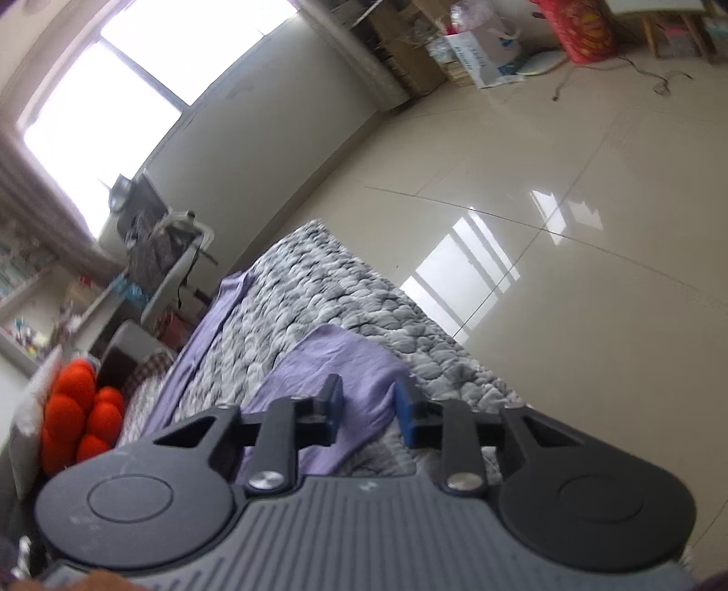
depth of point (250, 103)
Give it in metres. That's 1.897 metres.
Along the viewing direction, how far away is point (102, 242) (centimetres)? The camera is 182.4 centimetres from point (102, 242).
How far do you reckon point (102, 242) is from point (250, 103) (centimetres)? They're about 141.5 centimetres apart.
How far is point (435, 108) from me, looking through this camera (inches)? The depth is 63.9 inches.
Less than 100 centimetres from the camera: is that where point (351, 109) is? No
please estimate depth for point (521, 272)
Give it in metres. Its depth is about 0.634 metres.
